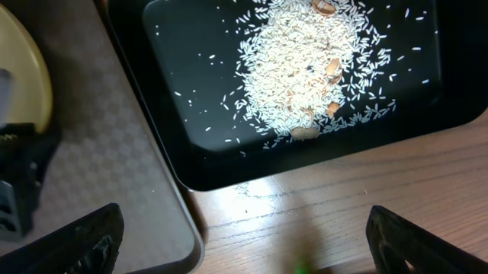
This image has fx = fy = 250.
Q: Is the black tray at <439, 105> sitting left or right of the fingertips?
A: right
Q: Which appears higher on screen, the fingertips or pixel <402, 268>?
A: the fingertips
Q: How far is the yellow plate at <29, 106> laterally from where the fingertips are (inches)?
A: left by 8.8 inches
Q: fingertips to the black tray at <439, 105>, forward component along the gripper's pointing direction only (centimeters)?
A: approx. 15.6 centimeters
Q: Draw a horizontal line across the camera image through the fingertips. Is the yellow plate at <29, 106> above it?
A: yes
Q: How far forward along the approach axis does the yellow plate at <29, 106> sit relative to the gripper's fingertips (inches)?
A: approx. 6.8 inches
